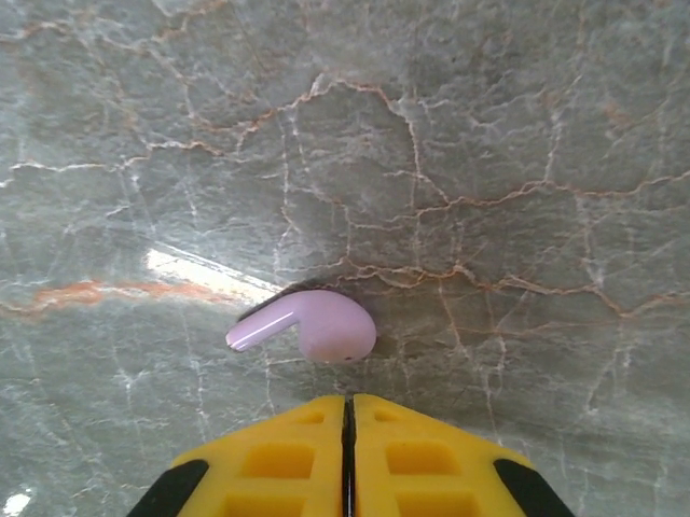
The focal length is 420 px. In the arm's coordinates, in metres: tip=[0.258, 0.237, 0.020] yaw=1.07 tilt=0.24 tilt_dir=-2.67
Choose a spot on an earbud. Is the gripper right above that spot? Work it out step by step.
Earbud: pixel (336, 327)
Spot straight below the gripper: (355, 399)
Gap right in the picture ≈ -0.003 m
Gap up in the picture ≈ 0.020 m
Picture right, in the arm's axes = (cos(yaw), sin(yaw)) = (cos(1.07), sin(1.07)) = (0.480, 0.877)
Picture up, in the arm's axes = (-sin(yaw), cos(yaw)) = (-0.877, 0.480)
Move = gap right × picture right + gap up × picture up = -0.003 × (0.480, 0.877) + 0.020 × (-0.877, 0.480) = (-0.019, 0.007) m
Target = tip + move = (0.258, 0.237) + (-0.019, 0.007) = (0.239, 0.244) m
Length of the move = √((-0.019)² + 0.007²) = 0.02025 m
Lined up (within 0.02 m)? 0.02025 ≥ 0.02, so no
